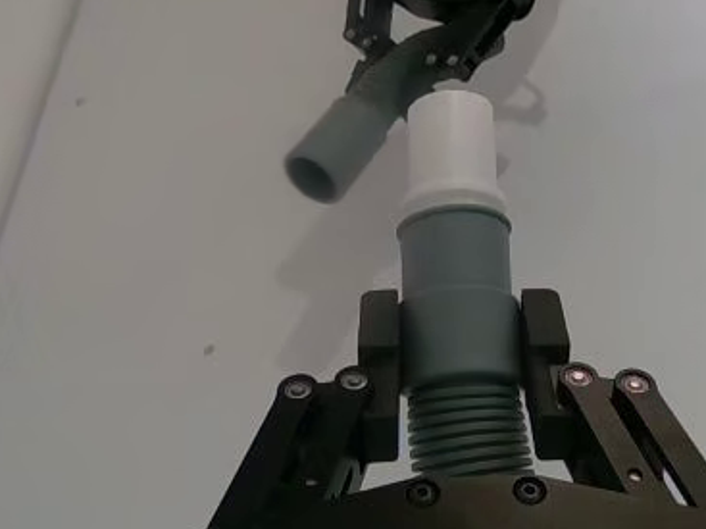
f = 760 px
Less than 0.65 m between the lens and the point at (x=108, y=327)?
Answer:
yep
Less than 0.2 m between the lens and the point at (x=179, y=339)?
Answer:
nope
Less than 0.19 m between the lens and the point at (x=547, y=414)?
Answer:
yep
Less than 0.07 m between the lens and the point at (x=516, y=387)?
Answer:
nope
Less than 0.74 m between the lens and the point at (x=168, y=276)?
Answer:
yep
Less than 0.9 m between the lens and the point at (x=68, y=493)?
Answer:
yep
